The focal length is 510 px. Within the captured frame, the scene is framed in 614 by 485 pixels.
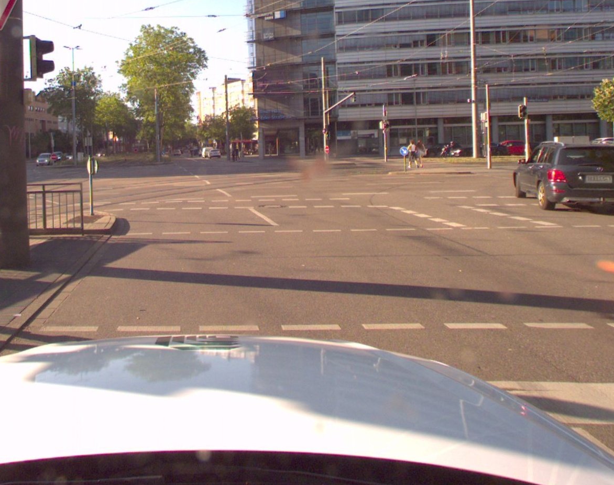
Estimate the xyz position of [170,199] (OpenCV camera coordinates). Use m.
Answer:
(-4.28, -1.23, 15.48)

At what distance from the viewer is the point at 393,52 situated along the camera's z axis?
194 feet

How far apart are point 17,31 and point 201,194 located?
37.8 ft

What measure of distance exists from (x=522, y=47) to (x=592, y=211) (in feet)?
179

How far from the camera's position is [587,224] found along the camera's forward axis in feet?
36.8

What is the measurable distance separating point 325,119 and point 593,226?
49.0 metres

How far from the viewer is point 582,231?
10.3 m

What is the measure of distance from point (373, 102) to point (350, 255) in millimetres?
55086

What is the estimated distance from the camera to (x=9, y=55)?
5.85m

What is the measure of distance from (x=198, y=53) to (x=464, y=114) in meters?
34.9

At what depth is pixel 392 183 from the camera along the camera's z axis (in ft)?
69.1

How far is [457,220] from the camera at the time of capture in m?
11.6

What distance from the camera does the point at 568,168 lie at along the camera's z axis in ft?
41.7

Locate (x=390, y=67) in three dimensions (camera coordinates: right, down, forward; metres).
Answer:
(9.37, -19.80, 59.61)

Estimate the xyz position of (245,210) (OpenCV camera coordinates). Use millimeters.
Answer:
(-1567, -747, 12762)

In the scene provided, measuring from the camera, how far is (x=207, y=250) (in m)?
7.84

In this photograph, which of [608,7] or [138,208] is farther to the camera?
[608,7]

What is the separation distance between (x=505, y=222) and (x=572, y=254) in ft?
10.5

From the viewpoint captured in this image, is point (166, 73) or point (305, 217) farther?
point (166, 73)

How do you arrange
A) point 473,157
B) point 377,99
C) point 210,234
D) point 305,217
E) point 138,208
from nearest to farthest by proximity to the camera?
point 210,234, point 305,217, point 138,208, point 473,157, point 377,99

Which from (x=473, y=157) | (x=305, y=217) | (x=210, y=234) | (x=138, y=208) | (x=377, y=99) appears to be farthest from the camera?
(x=377, y=99)

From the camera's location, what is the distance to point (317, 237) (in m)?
9.11
